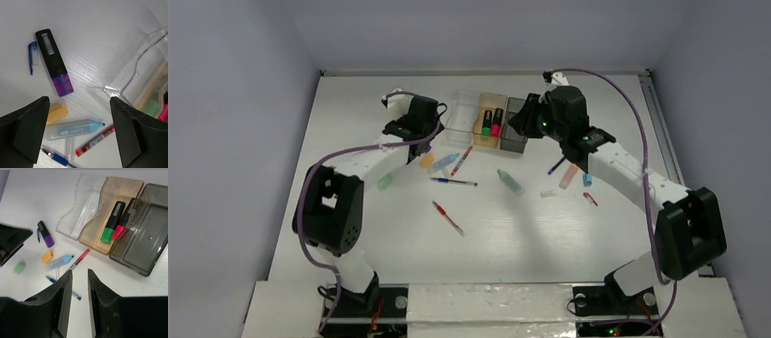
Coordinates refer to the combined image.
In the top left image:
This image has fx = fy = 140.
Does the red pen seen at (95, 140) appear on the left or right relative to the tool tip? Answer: Right
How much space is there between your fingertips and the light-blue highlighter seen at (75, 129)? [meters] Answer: Roughly 0.100 m
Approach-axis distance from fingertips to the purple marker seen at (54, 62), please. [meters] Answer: Roughly 0.077 m
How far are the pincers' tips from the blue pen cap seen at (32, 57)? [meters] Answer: Roughly 0.111 m
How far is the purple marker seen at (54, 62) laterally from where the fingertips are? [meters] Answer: 0.040 m left
